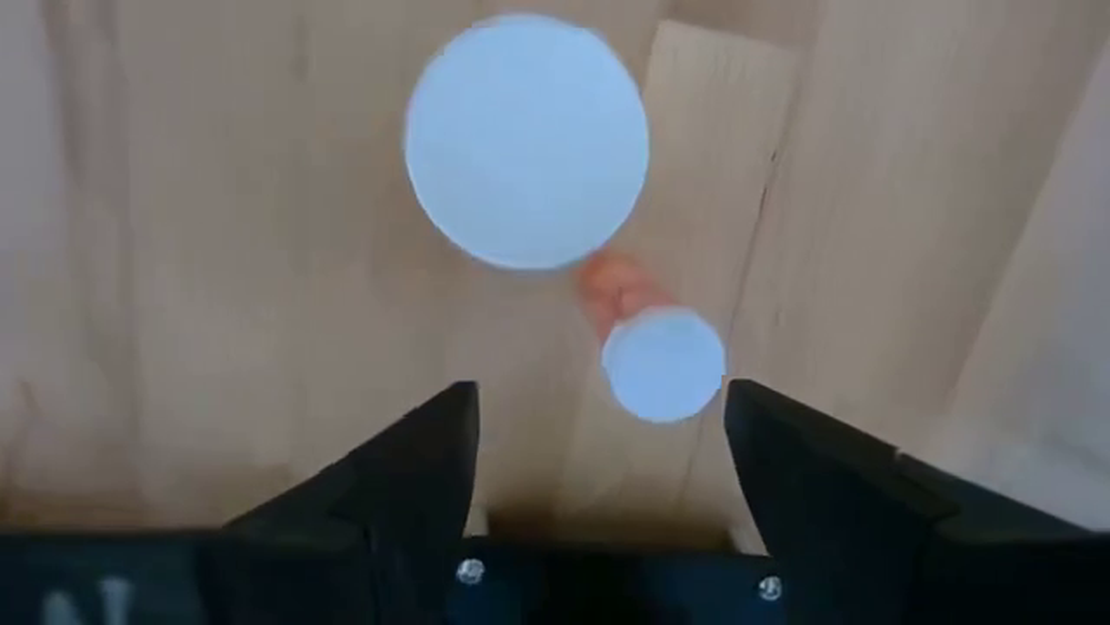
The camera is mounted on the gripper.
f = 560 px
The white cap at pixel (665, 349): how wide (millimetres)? The real-world width of the white cap at pixel (665, 349) is close to 25 mm.
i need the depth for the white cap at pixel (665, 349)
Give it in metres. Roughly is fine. The distance between the lens and the white cap at pixel (665, 349) is 0.12 m.
